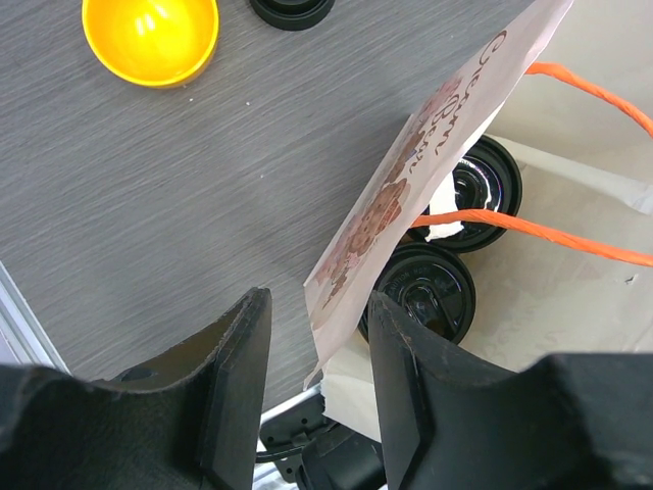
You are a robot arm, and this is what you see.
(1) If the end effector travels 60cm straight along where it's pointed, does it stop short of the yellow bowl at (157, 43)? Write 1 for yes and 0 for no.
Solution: 0
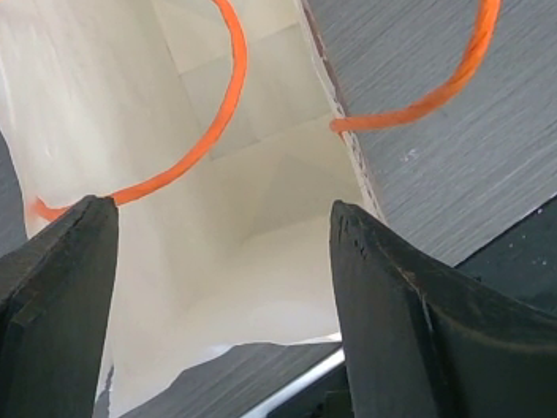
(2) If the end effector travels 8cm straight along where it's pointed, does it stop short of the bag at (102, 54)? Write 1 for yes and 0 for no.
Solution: 1
